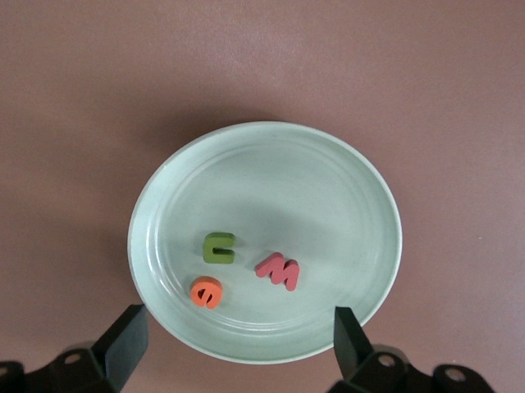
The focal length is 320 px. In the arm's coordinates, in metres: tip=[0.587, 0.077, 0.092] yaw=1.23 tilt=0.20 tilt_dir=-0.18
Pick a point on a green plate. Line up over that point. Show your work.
Green plate: at (283, 186)
Where the gripper would land: (245, 238)
Offset right in the image ≈ 0.030 m
Offset up in the image ≈ 0.042 m
Image right, in the arm's axes = (cos(yaw), sin(yaw)) = (cos(1.23), sin(1.23)) = (0.334, 0.942)
Image up, in the arm's axes = (-sin(yaw), cos(yaw)) = (-0.942, 0.334)
Move = offset right × image right + offset up × image up = 0.030 × (0.334, 0.942) + 0.042 × (-0.942, 0.334) = (-0.030, 0.042) m
New position = tip + move = (0.587, 0.077) + (-0.030, 0.042) = (0.557, 0.119) m
Distance to move = √((-0.030)² + 0.042²) = 0.052 m
Lined up already (within 0.02 m)? 0.052 ≥ 0.02, so no
